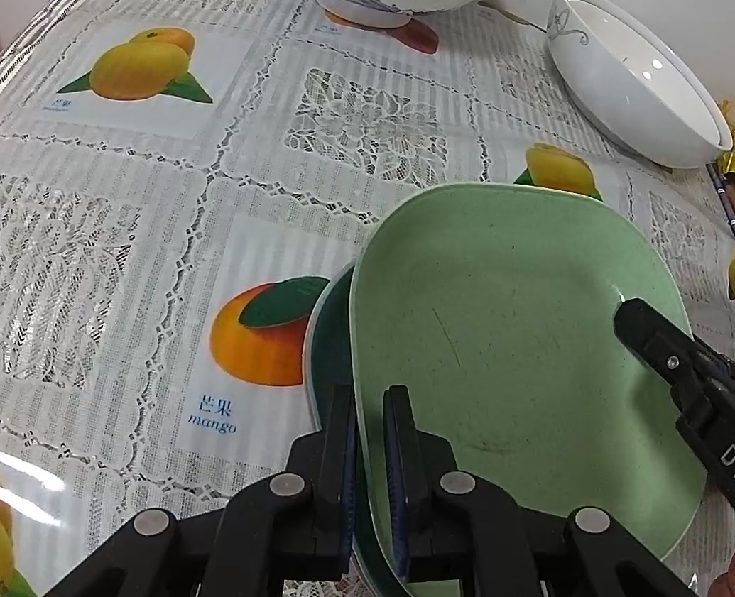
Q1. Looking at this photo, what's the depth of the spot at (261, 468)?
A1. 13.6 cm

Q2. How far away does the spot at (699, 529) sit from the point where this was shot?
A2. 17.7 cm

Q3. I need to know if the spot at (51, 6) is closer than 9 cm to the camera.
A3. No

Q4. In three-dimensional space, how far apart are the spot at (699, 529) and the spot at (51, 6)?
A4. 53.3 cm

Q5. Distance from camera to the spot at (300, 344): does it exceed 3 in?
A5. Yes

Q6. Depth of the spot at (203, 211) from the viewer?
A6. 16.5 cm

